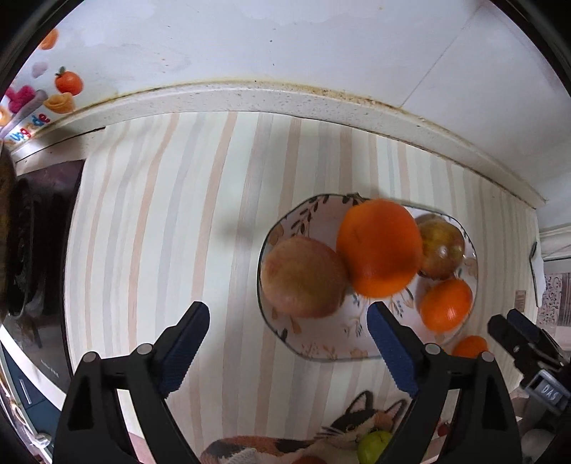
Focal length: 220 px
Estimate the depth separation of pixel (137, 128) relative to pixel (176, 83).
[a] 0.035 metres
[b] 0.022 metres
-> a
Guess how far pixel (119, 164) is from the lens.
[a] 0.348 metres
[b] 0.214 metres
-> b
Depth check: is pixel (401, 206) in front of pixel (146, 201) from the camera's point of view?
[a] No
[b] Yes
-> b
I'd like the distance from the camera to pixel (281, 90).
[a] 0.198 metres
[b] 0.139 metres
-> a
